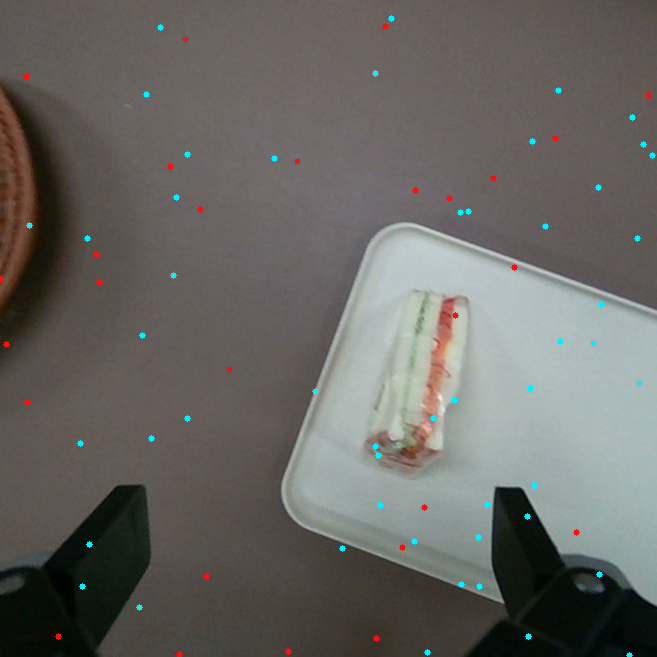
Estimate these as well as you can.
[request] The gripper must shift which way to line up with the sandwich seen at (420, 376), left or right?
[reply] right
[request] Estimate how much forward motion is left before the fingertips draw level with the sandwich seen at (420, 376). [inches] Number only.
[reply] 10.1
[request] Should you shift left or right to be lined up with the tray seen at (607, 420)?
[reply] right
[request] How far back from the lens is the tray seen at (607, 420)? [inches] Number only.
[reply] 18.8
